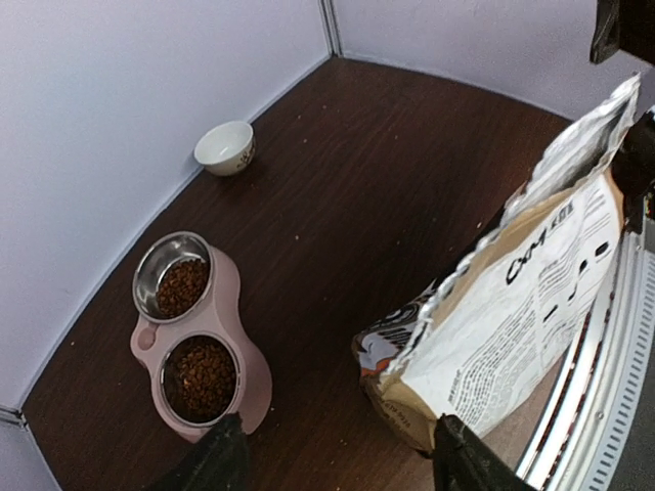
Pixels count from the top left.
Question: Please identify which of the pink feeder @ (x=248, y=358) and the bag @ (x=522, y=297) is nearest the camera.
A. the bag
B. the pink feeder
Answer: A.

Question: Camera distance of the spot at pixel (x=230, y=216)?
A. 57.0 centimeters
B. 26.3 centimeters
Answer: A.

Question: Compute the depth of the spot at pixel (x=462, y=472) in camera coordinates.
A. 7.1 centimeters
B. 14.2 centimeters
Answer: A.

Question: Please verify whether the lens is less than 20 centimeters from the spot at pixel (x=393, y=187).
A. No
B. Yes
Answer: A.

